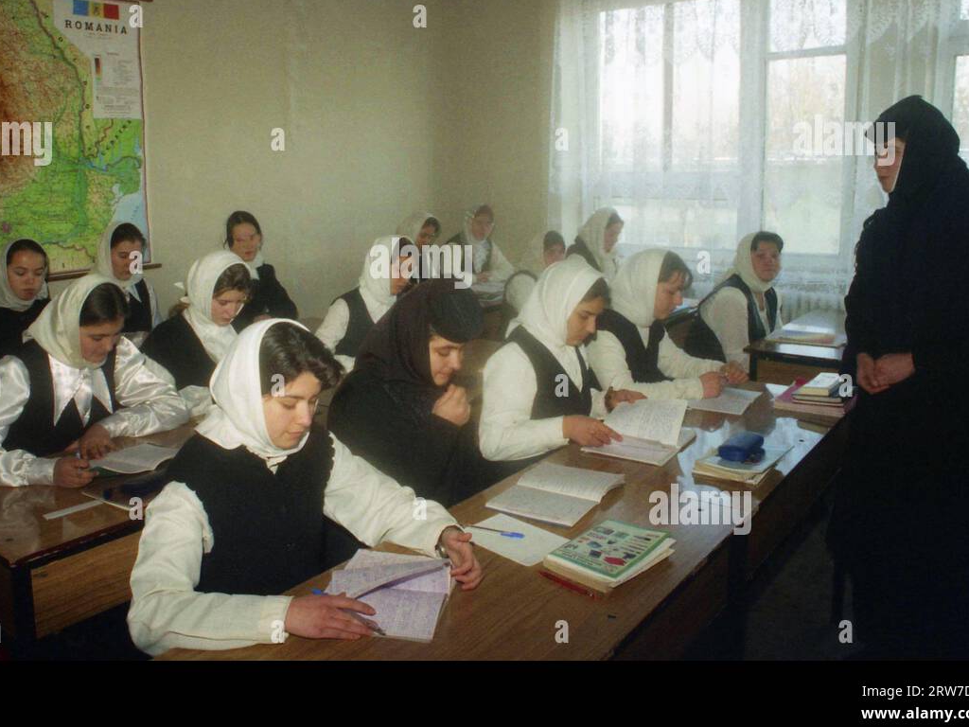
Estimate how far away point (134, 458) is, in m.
2.314
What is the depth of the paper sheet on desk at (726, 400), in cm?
284.8
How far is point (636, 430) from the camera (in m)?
2.447
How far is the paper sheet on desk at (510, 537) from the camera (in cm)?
179.6
